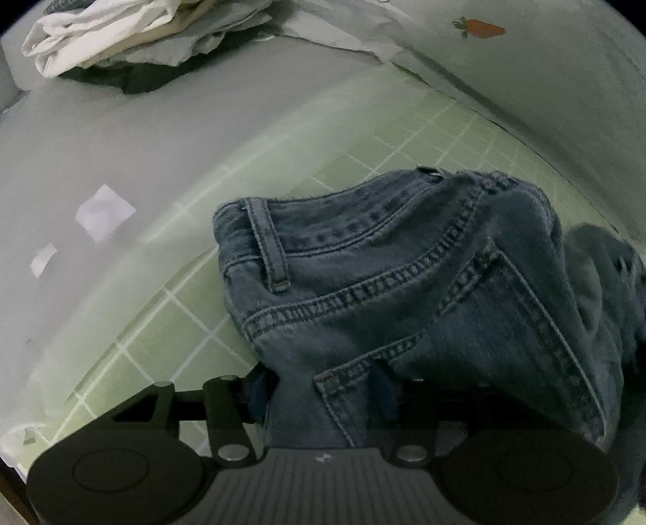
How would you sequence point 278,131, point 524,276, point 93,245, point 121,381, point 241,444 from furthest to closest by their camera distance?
point 278,131 → point 93,245 → point 121,381 → point 524,276 → point 241,444

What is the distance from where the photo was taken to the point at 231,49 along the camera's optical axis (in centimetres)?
32.1

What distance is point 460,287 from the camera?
0.386 ft

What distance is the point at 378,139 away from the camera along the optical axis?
26.5 centimetres

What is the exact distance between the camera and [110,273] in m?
0.169

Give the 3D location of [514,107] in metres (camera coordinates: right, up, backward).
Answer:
(0.281, 0.273, -0.317)

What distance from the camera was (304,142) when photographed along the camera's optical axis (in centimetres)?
24.5

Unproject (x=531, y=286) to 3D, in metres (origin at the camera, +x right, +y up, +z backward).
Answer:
(0.082, 0.002, -0.100)

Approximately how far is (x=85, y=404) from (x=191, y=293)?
0.105m

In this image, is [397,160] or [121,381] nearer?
[121,381]

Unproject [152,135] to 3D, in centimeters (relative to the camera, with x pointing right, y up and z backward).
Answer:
(-16.7, 14.9, -22.6)

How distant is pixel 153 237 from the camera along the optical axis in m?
0.185

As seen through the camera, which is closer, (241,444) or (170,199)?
(241,444)

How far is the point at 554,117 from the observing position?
284mm

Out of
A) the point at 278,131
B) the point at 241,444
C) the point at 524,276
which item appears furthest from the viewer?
the point at 278,131

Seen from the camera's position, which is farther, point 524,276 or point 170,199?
point 170,199

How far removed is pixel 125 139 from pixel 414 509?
338 mm

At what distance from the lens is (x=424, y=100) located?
32.6 centimetres

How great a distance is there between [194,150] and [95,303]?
0.499ft

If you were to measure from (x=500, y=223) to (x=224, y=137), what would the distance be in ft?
0.771

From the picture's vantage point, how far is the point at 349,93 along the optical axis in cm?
29.7

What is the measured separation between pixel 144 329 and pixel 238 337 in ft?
0.202

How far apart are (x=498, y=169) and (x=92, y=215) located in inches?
16.42
